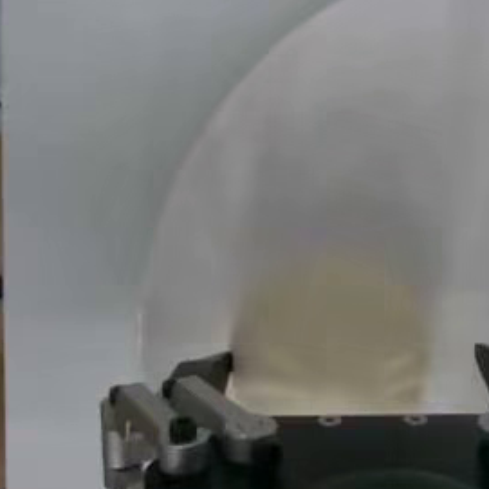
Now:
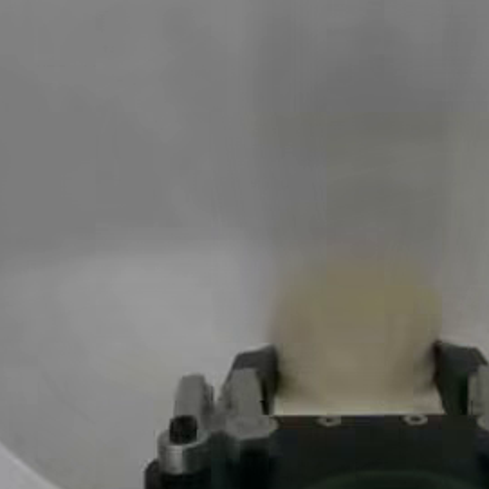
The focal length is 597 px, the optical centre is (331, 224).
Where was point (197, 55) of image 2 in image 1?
[423, 257]
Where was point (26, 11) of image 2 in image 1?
[283, 213]
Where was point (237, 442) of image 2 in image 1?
on the gripper
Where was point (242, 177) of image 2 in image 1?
[448, 369]
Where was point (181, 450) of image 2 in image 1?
on the gripper
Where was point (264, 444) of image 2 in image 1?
on the gripper
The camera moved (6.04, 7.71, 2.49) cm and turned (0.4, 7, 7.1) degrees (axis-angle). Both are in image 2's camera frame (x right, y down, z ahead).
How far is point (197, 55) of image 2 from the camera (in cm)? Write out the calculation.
Match in image 1: (423, 257)
Lens distortion: small
Corrected for the turn = (423, 257) rotated by (-0.4, -7, -7.1) degrees = (353, 254)
Disparity in y = 254 - 55 = 199 px
Pixels from centre = 254 - 224 = 30 px
Depth = (focal length × move down - pixels from centre × move ahead) / disparity = (597 × 7.71 - 30 × 2.49) / 199 = (4602.87 - 74.7) / 199 = 4528.17 / 199 = 22.8 cm
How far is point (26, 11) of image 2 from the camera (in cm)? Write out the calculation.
Match in image 1: (283, 213)
Lens distortion: small
Corrected for the turn = (283, 213) rotated by (-0.4, -7, -7.1) degrees = (208, 228)
Disparity in y = 228 - 11 = 217 px
Pixels from centre = 228 - 224 = 4 px
Depth = (focal length × move down - pixels from centre × move ahead) / disparity = (597 × 7.71 - 4 × 2.49) / 217 = (4602.87 - 9.96) / 217 = 4592.91 / 217 = 21.2 cm
